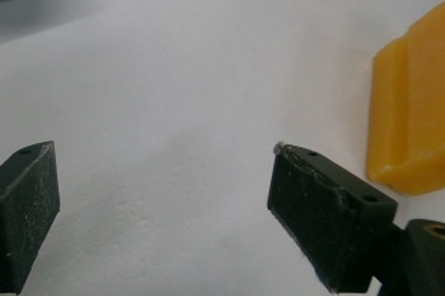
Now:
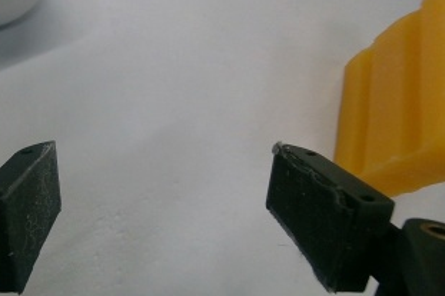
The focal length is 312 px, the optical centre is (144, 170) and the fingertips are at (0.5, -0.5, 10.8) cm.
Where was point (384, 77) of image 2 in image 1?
[428, 63]
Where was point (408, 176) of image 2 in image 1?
out of view
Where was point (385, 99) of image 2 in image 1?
[433, 84]
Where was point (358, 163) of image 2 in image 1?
[398, 154]
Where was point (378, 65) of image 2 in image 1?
[415, 53]
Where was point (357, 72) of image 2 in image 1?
[388, 62]
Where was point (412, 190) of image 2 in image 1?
out of view
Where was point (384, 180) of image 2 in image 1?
[429, 172]
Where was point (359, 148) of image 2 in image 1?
[399, 137]
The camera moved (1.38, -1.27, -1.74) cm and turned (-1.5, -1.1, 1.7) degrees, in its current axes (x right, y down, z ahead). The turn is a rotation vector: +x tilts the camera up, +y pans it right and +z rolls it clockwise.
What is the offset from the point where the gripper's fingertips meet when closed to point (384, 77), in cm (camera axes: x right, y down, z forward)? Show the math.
Same point in image 1: (428, 63)
Lens distortion: small
Without the rotation = (428, 63) rotated by (1.5, 1.1, -1.7) degrees = (439, 43)
Shift in x = 439 - 384 = 55 px
Pixels from centre = 439 - 144 = 295 px
Depth = (focal length * move right - pixels from centre * move ahead) / shift = (312 * 1.38 - 295 * (-1.74)) / 55 = (430.56 - (-513.3)) / 55 = 943.86 / 55 = 17.2 cm
Right of the camera: about 13.4 cm
Down from the camera: about -5.2 cm
Offset = (right, down, depth) - fingertips = (13.4, -5.2, 17.2) - (0.5, -0.5, 10.8) = (12.9, -4.7, 6.4) cm
If I closed now, would that point be between the fingertips? no
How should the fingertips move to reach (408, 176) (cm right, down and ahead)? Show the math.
Same point in image 1: out of view, so can't triangulate
Depth: about 15.3 cm
Right of the camera: about 13.1 cm
Down from the camera: about 0.3 cm
Offset = (right, down, depth) - fingertips = (13.1, 0.3, 15.3) - (0.5, -0.5, 10.8) = (12.6, 0.8, 4.5) cm
If I closed now, would that point be between the fingertips? no
